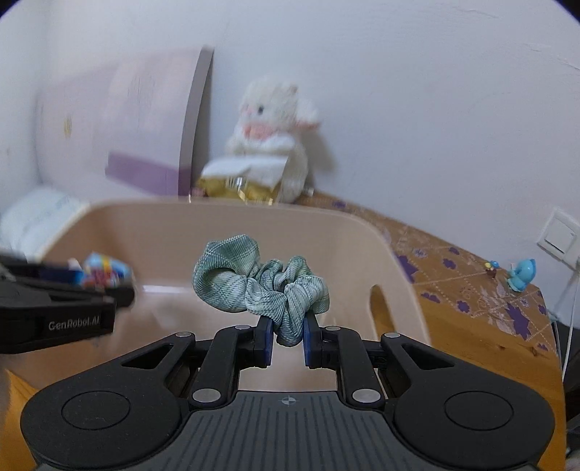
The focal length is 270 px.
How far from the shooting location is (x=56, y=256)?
17.8 centimetres

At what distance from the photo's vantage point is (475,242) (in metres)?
0.46

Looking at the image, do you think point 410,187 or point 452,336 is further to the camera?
point 410,187

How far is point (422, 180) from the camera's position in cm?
45.4

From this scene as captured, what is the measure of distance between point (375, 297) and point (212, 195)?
0.872ft

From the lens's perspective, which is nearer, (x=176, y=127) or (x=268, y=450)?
(x=268, y=450)

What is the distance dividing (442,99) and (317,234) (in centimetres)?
35.2

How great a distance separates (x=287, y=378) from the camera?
0.24 m

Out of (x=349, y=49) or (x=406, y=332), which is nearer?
(x=406, y=332)

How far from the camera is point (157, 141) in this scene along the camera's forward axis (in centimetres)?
57.6

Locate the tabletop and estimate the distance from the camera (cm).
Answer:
[472, 290], 38.0 cm

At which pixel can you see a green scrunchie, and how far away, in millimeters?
(259, 279), 143 millimeters

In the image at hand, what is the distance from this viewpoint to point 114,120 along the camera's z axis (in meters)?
0.62

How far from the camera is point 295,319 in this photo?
0.13m

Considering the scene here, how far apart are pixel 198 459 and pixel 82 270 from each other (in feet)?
0.65

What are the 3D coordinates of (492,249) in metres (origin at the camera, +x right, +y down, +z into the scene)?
(0.419, -0.011, 0.441)

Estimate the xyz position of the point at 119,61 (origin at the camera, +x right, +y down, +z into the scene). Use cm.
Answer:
(-51.1, -58.9, 54.7)

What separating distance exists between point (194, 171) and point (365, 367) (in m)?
0.69

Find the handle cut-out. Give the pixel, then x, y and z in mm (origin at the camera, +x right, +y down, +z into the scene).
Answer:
(378,308), at (85, 51, 241)

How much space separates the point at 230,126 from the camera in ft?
1.89
